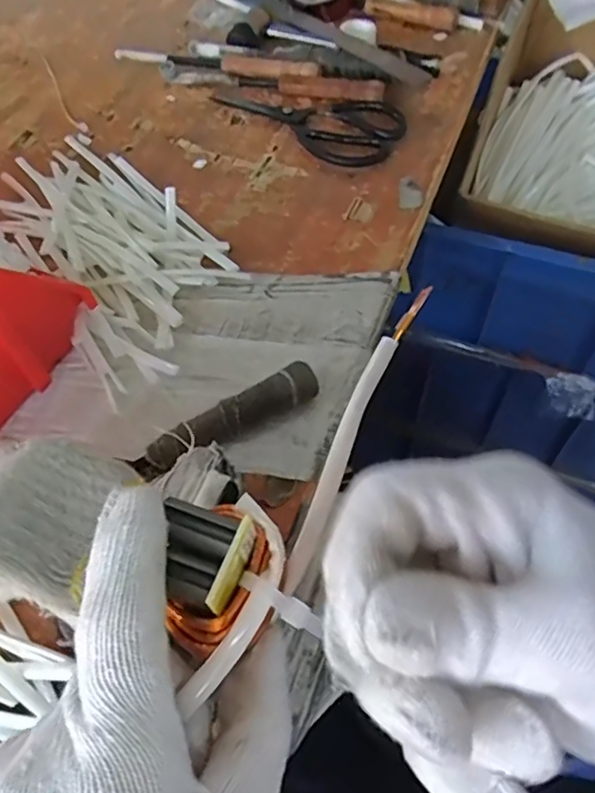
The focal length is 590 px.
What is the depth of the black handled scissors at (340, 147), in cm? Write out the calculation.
Edge pixels: (218, 103), (398, 110)
True size across the view: about 20.1 cm
Size in pixels = sqrt((398 - 218)^2 + (110 - 103)^2) = 180 px
Depth = focal length * true size / size in pixels = 590 * 20.1 / 180 = 65.9 cm
